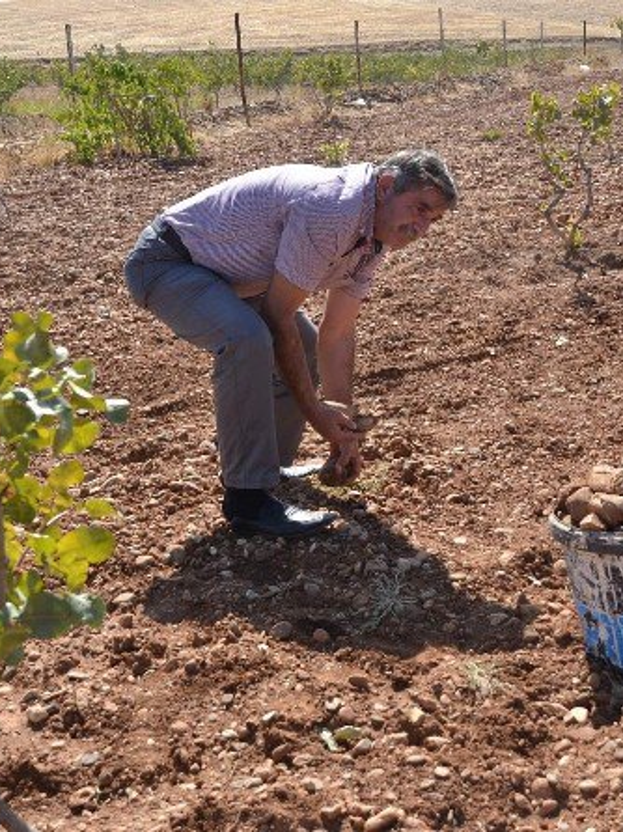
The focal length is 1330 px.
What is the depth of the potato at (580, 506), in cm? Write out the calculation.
Edges: (578, 487), (578, 525)
True size ≈ 9.1 cm
Size in the image = 525 − 487 = 38 px
Depth = focal length × true size / size in the image = 1330 × 9.1 / 38 = 318.5 cm
